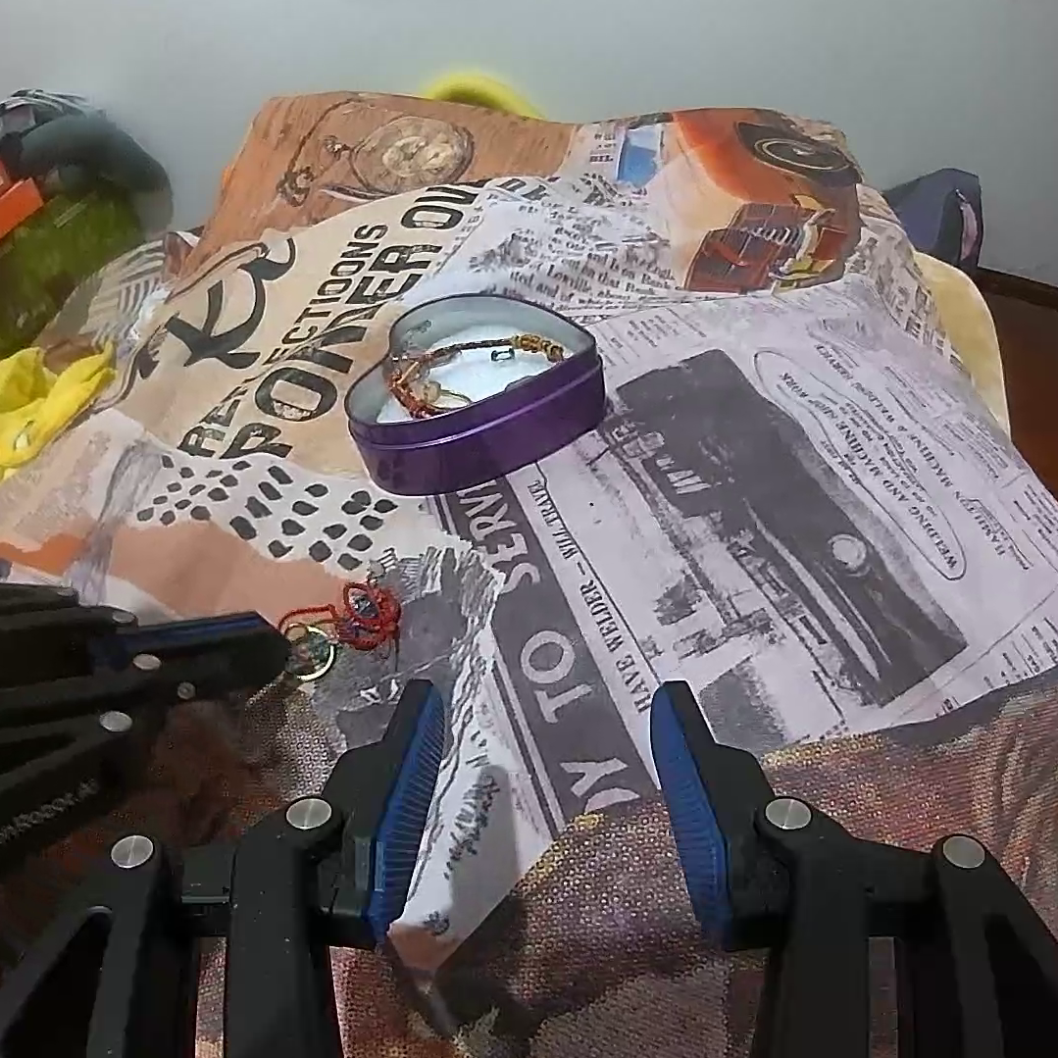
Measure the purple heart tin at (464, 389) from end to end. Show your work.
Physical span ≈ 9.7 cm
Endpoints: (349, 428), (595, 346)
Span in pixels = sqrt((595 - 349)^2 + (428 - 346)^2) = 259 px
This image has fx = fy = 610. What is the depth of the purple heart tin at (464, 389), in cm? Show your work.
Depth = focal length * physical span / span in pixels = 610 * 9.7 / 259 = 22.8 cm
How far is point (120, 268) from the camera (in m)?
0.868
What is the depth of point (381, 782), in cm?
8.6
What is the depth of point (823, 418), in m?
0.219
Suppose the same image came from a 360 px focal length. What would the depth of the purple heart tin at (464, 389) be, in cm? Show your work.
Depth = focal length * physical span / span in pixels = 360 * 9.7 / 259 = 13.5 cm
